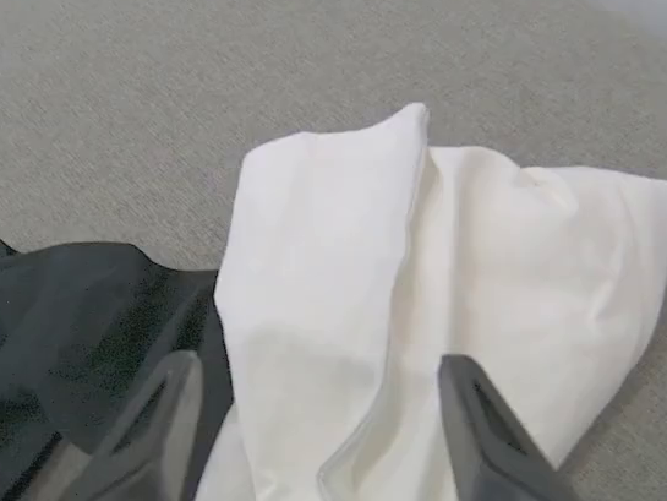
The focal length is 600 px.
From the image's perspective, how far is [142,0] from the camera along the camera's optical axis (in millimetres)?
390

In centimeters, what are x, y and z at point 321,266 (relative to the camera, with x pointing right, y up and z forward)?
(-0.5, -0.6, 23.0)

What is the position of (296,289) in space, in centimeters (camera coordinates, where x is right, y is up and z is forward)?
(-1.4, -1.5, 22.5)

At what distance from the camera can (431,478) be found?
18.7 centimetres

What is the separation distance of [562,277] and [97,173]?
8.84 inches

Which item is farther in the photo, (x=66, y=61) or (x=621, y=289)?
(x=66, y=61)

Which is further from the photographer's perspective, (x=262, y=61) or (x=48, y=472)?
(x=262, y=61)

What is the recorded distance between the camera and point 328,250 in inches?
9.20

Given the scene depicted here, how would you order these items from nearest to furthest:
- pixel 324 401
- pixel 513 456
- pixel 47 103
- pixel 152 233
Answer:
1. pixel 513 456
2. pixel 324 401
3. pixel 152 233
4. pixel 47 103

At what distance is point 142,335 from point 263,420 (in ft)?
0.253

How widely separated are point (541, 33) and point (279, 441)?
28.2 centimetres

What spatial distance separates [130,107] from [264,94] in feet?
0.242

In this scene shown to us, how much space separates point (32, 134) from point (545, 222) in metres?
0.266

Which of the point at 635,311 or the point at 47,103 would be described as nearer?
the point at 635,311

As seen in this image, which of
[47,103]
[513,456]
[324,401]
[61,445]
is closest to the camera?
[513,456]

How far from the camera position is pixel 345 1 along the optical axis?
1.247 feet

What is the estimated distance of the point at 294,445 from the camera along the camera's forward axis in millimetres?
202

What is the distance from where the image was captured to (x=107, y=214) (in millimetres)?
289

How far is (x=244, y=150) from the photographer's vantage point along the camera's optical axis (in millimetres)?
305

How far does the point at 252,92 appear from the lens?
33.0cm

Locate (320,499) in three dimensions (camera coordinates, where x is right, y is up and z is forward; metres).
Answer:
(-0.005, -0.081, 0.191)

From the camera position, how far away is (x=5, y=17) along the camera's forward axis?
0.393m

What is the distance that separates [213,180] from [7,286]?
108 millimetres
